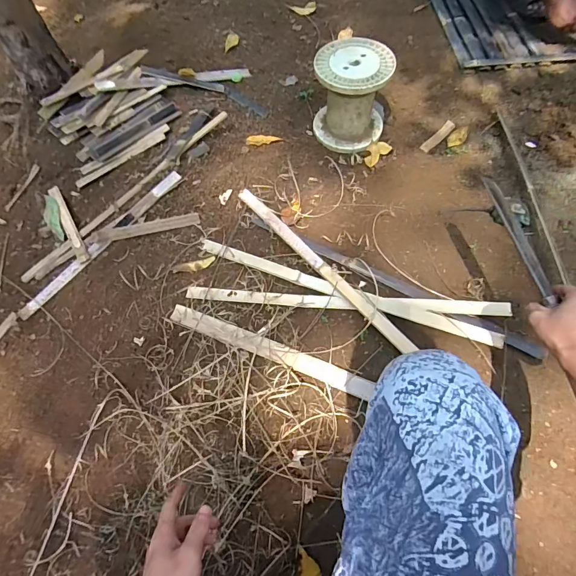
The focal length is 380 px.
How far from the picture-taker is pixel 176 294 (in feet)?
2.837

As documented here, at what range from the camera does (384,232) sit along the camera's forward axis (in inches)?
36.34

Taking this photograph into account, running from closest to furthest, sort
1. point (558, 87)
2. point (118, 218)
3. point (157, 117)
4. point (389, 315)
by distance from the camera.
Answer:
point (389, 315) < point (118, 218) < point (157, 117) < point (558, 87)

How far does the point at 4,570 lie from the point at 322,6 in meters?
1.897

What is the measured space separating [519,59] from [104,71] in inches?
50.70

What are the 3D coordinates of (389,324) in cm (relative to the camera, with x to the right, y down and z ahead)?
(20.8, 7.5, 77.7)

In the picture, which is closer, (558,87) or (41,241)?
(41,241)

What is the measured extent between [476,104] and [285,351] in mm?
979

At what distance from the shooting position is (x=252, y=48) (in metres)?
1.319

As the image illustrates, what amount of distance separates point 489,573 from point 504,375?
1.685ft

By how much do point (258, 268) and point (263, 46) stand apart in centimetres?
91.5

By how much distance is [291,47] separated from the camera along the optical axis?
4.377ft

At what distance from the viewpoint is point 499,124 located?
3.597 feet

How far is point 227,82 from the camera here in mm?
1189

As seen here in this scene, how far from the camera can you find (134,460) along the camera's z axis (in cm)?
72.7

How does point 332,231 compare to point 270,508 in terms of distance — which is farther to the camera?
point 332,231

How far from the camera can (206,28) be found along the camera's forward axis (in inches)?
53.83

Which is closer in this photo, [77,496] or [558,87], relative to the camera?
[77,496]

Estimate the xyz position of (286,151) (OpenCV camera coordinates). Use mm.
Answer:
(-4, -389, 1078)

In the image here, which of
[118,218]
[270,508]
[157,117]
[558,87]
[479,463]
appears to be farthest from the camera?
[558,87]

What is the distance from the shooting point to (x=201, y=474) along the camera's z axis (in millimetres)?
698

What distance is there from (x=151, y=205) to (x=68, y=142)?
1.007 feet

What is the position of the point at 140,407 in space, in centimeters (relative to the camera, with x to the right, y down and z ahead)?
(-30.1, 24.4, 77.2)
